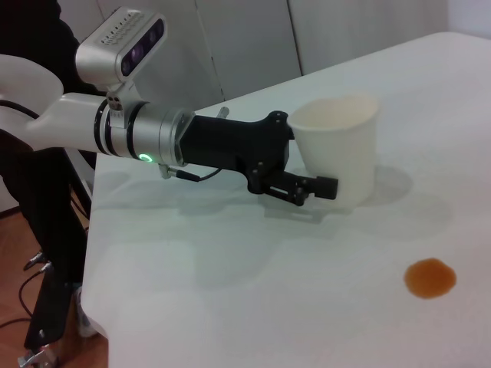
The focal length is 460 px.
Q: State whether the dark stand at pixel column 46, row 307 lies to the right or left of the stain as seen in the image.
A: left
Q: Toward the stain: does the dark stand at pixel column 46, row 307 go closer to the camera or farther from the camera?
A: closer
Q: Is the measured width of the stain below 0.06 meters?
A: yes
